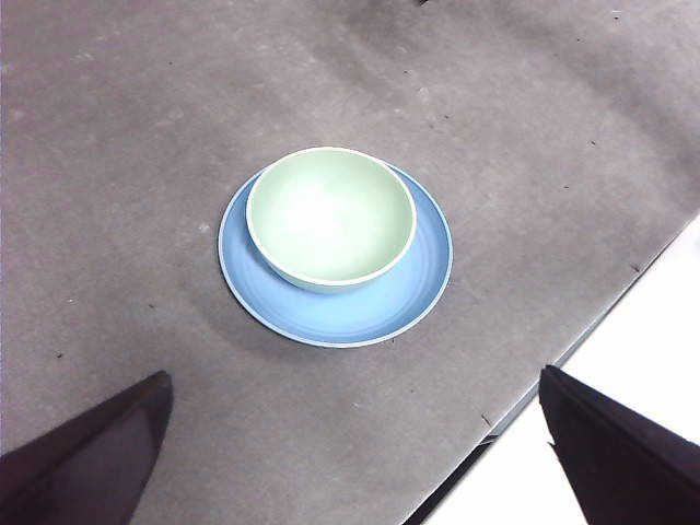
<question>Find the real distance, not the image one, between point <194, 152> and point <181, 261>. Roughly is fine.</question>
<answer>~5 inches</answer>
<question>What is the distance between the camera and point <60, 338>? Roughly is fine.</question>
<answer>~15 inches</answer>
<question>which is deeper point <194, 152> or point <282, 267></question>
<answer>Point <194, 152></answer>
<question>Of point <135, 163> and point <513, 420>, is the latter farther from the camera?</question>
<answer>No</answer>
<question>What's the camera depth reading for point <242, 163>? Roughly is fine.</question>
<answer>~19 inches</answer>
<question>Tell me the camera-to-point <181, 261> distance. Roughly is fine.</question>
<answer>~17 inches</answer>
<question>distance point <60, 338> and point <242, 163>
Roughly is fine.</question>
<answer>~9 inches</answer>
